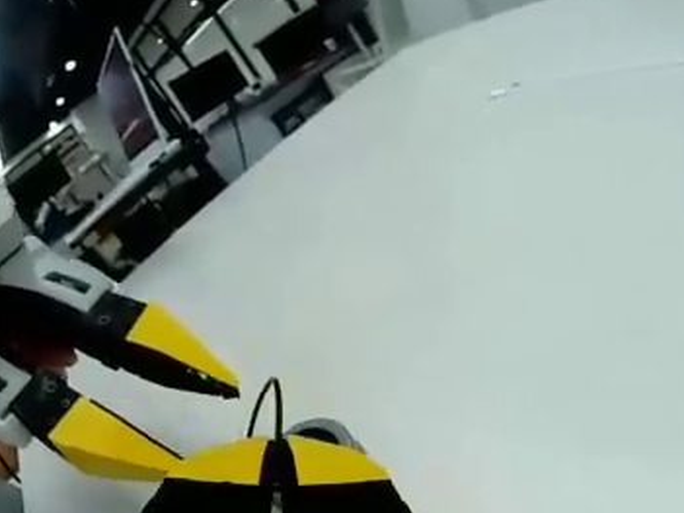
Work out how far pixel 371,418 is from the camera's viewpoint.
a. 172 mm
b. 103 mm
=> a
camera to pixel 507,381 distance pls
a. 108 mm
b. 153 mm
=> b
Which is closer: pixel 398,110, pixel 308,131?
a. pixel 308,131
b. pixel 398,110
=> b
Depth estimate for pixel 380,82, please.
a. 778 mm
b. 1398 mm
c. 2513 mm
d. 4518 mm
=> a
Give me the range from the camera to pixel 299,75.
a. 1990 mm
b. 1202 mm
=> a
